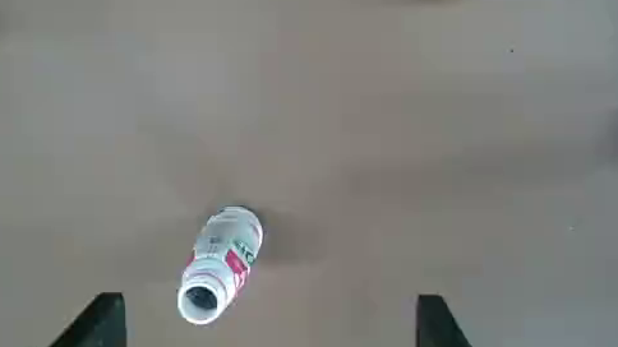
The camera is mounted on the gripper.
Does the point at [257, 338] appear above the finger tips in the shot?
no

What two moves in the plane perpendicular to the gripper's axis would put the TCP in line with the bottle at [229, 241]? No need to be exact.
left 67 millimetres / down 89 millimetres

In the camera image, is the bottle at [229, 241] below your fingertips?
no

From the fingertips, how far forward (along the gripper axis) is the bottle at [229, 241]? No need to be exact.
317 millimetres

